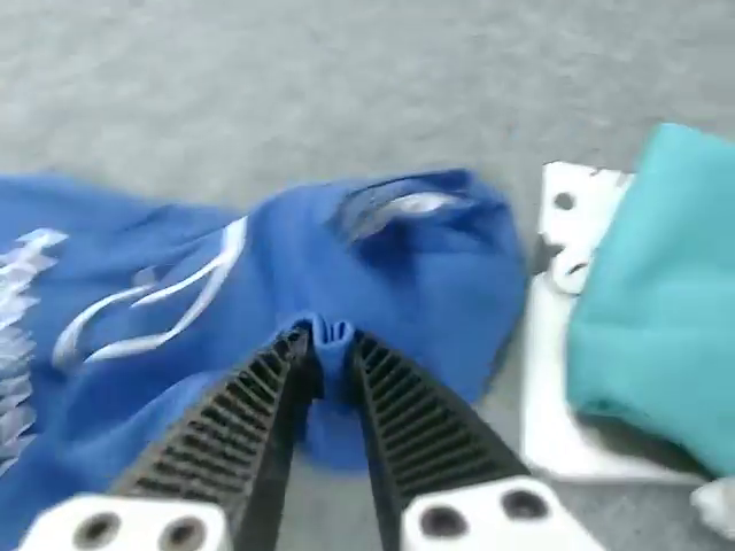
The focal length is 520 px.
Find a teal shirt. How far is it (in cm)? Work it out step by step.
Position in the image: (655, 311)
Endpoints: (650, 139), (650, 432)
Apparent size = 432 - 139 = 293 px
Real size ≈ 13.3 cm
Distance = focal length * real size / apparent size = 520 * 13.3 / 293 = 23.6 cm
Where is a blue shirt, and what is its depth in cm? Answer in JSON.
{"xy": [414, 270], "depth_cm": 22.7}
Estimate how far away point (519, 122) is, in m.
0.276
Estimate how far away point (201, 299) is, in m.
0.226
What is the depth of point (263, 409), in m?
0.103
